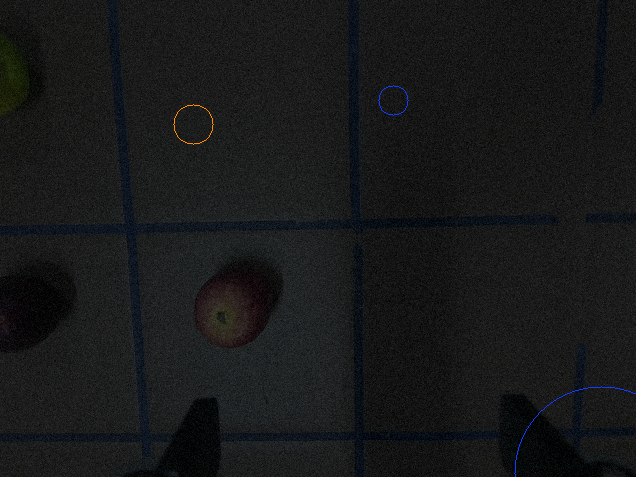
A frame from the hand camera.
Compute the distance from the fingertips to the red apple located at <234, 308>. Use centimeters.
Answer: Around 28.9 cm
